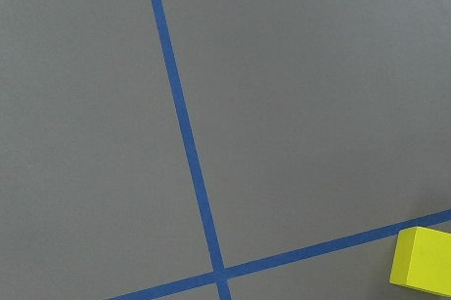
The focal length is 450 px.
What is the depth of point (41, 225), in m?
0.410
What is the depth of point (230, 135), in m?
0.428
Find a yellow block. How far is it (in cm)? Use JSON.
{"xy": [431, 258], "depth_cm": 36.8}
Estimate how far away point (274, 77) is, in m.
0.439
